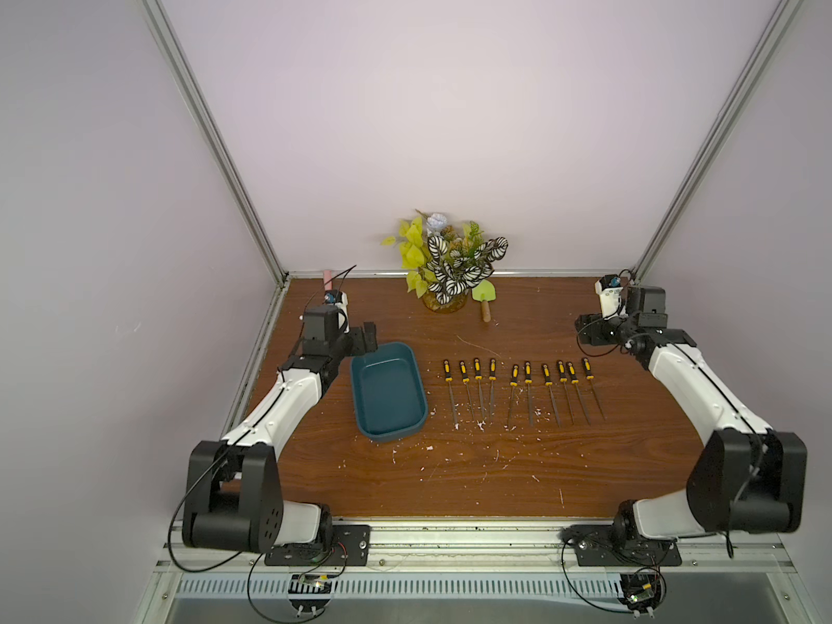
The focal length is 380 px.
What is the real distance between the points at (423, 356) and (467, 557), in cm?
47.8
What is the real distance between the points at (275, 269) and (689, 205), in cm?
124.3
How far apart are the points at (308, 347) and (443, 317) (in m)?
0.516
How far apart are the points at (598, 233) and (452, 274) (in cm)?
54.6
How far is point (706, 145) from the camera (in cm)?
91.7
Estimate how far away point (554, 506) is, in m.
0.801
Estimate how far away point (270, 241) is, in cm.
117.8
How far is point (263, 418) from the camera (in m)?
0.501
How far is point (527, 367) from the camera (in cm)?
99.8
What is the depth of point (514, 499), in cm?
81.1
